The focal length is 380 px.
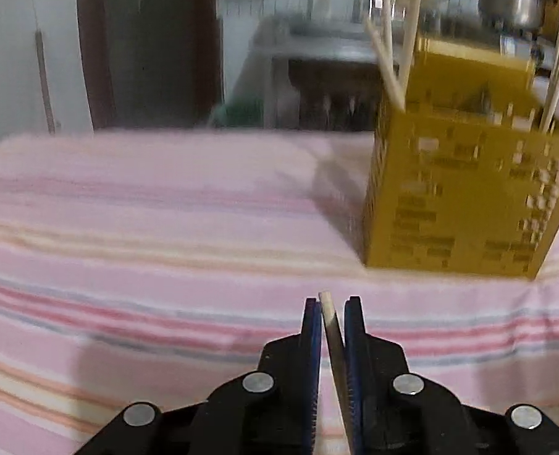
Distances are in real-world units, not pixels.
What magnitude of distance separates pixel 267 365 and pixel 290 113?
1207 mm

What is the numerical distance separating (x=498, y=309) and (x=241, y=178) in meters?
0.259

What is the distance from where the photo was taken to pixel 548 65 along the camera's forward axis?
902 millimetres

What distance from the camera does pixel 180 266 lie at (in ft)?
0.921

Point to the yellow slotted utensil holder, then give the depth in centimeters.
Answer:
(474,206), 23.9 centimeters

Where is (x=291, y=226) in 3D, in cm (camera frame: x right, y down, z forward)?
(1.0, -0.1, 31.8)

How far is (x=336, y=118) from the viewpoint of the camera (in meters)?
1.301

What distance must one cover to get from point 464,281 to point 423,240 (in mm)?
51

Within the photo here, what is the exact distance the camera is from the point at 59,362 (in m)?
0.208

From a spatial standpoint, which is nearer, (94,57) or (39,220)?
(39,220)

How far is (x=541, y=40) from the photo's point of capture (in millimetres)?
968

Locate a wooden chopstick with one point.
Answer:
[327, 311]

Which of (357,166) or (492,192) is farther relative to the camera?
(357,166)

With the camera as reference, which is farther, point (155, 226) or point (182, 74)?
point (182, 74)

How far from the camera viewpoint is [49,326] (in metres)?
0.228

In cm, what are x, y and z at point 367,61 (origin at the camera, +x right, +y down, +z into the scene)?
(23.0, -45.0, 94.5)

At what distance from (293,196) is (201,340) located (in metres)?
0.168

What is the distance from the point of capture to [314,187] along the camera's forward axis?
362 mm

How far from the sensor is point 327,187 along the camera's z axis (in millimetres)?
362
